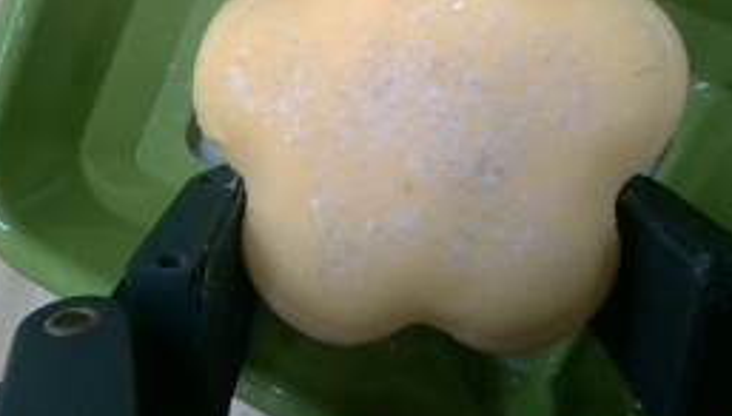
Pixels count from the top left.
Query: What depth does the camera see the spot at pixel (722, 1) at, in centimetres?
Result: 9.0
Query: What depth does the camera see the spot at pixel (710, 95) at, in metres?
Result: 0.104
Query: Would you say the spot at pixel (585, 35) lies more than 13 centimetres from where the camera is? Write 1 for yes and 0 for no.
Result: 0
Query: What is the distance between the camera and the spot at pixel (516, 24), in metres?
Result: 0.069
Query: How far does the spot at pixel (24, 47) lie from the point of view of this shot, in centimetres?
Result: 9.6
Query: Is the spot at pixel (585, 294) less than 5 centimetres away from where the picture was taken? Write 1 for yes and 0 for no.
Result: 0
